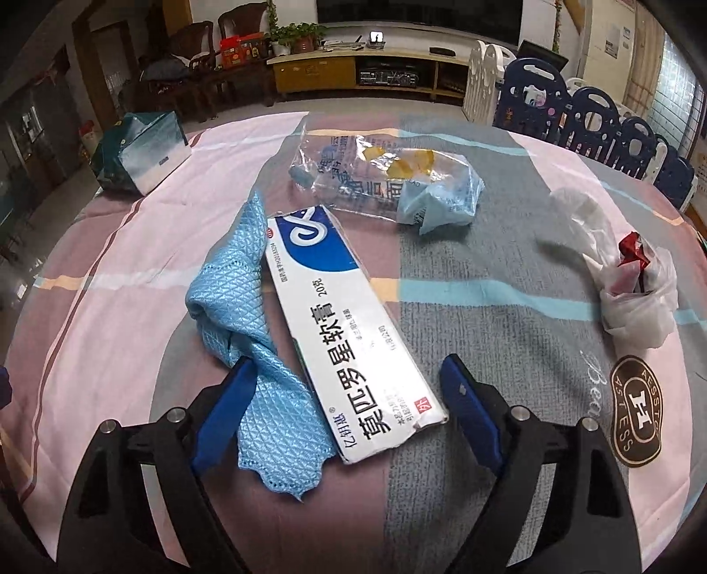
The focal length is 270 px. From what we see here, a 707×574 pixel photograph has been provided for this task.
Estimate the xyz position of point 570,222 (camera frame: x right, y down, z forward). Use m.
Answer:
(0.148, -0.043, 0.135)

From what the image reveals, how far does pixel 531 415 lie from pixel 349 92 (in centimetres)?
226.8

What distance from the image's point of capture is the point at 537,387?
0.106 meters

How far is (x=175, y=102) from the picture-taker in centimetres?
177.2

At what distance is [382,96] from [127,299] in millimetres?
2186

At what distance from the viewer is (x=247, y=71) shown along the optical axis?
1.481 metres

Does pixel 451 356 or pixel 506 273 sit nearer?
pixel 451 356

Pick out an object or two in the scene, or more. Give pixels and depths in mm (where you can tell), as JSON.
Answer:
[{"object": "white plastic bag", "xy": [636, 292]}, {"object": "dark green bag", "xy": [137, 155], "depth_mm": 201}, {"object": "round brown emblem", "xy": [636, 411]}, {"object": "white-and-blue ointment box", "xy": [349, 336], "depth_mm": 108}, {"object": "light-blue cloth", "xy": [261, 362], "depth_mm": 106}, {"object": "counter", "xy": [442, 507], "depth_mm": 81}]

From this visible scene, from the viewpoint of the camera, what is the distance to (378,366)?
100 millimetres

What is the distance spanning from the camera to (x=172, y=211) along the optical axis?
0.658ft

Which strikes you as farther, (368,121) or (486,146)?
(368,121)

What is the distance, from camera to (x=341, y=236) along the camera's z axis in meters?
0.143

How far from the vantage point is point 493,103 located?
3.059 ft

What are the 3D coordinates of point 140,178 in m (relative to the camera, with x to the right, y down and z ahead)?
(-0.232, -0.120, 0.216)

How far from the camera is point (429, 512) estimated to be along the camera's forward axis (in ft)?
0.263

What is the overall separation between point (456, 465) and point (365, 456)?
4.5 cm

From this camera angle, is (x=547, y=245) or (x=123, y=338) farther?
(x=547, y=245)

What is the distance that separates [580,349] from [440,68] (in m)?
2.156
